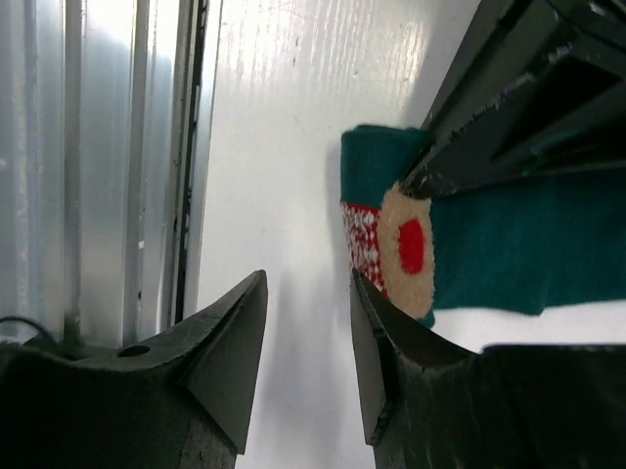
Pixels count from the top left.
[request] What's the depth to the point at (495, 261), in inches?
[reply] About 6.9 in.
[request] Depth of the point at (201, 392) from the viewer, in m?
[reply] About 0.072 m.
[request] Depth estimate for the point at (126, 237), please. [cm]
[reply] About 18.0 cm.
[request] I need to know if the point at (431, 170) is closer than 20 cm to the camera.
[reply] Yes.
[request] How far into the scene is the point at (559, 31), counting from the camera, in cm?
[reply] About 9.0 cm.
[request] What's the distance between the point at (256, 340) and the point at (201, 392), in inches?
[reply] About 2.2 in.
